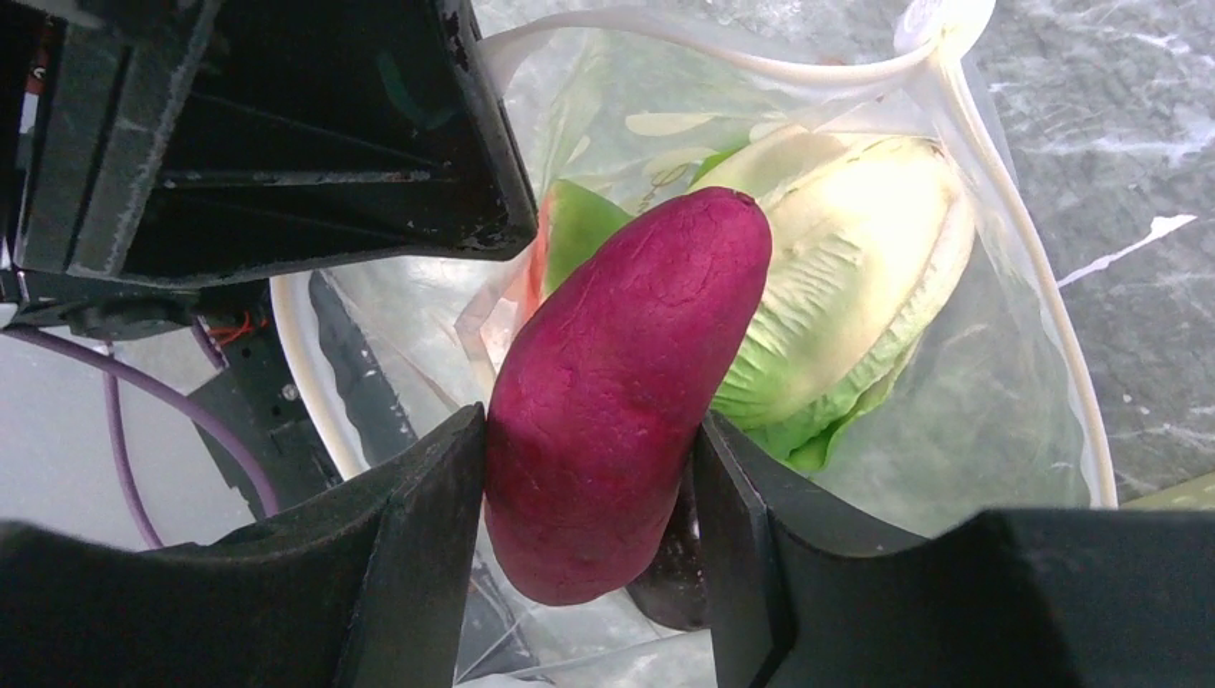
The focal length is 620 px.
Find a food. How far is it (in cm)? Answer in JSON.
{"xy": [622, 351], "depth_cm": 11.7}
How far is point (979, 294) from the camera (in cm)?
33.2
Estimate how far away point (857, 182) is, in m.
0.182
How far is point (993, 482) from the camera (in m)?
0.336
